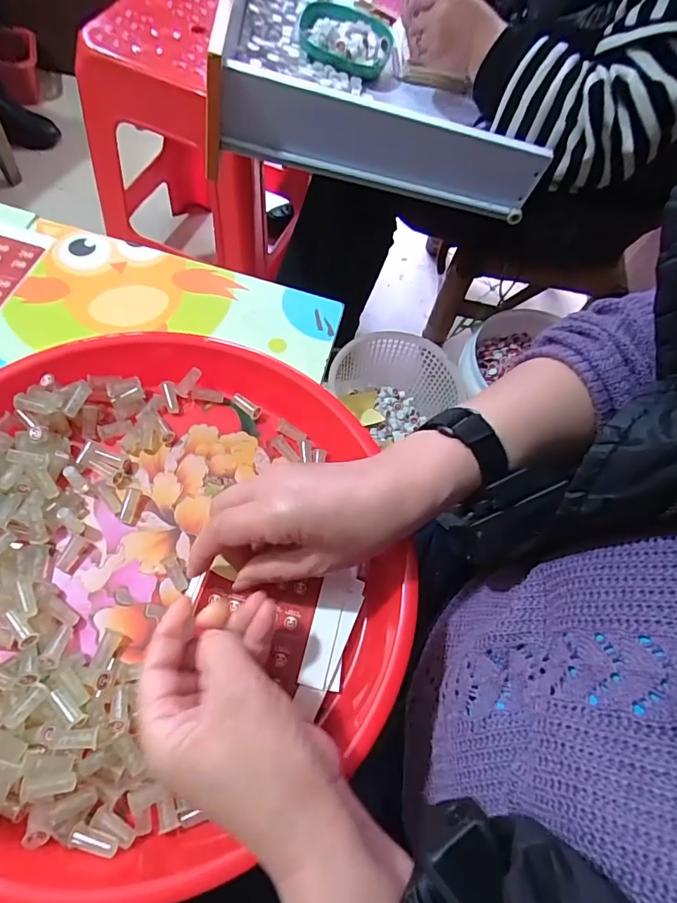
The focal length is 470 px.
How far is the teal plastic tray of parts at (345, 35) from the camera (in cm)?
66.7
